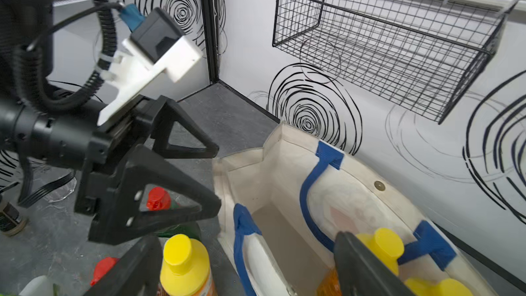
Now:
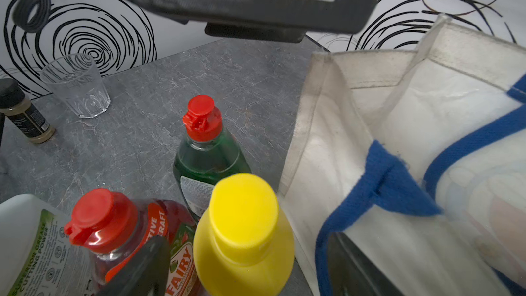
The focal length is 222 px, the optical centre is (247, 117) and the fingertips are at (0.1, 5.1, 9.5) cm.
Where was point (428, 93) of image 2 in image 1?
[288, 155]
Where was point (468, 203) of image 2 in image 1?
[323, 212]
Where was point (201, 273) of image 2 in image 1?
[165, 285]
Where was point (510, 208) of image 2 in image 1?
[337, 211]
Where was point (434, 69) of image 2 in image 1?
[286, 143]
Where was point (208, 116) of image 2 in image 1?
[161, 200]
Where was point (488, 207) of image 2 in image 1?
[330, 212]
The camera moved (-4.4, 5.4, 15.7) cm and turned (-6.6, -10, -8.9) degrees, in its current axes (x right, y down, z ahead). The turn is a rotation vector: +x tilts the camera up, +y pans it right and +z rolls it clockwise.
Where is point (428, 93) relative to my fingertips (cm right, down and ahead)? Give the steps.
In image 1: (288, 155)
Lens distortion: small
Without the rotation = (288, 155) rotated by (6.6, 10, 8.9) degrees = (324, 139)
Shift in x = 324 - 428 = -104 px
Pixels from centre = 324 - 247 = 77 px
Depth = (focal length * move right - pixels from centre * move ahead) / shift = (222 * (-4.4) - 77 * 15.7) / (-104) = (-976.8 - 1208.9) / (-104) = -2185.7 / (-104) = 21.0 cm
Right of the camera ≈ 17.2 cm
Down from the camera ≈ -2.1 cm
Offset = (right, down, depth) - fingertips = (17.2, -2.1, 21.0) - (0.1, 5.1, 9.5) = (17.1, -7.2, 11.5) cm
Would closing now pinch that exact spot? no
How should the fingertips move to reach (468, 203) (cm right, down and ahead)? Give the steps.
In image 1: (323, 212)
Lens distortion: small
Without the rotation = (323, 212) rotated by (6.6, 10, 8.9) degrees = (350, 202)
Shift in x = 350 - 468 = -118 px
Pixels from centre = 350 - 247 = 103 px
Depth = (focal length * move right - pixels from centre * move ahead) / shift = (222 * (-4.4) - 103 * 15.7) / (-118) = (-976.8 - 1617.1) / (-118) = -2593.9 / (-118) = 22.0 cm
Right of the camera ≈ 21.9 cm
Down from the camera ≈ 8.0 cm
Offset = (right, down, depth) - fingertips = (21.9, 8.0, 22.0) - (0.1, 5.1, 9.5) = (21.8, 2.9, 12.5) cm
Would closing now pinch that exact spot? no
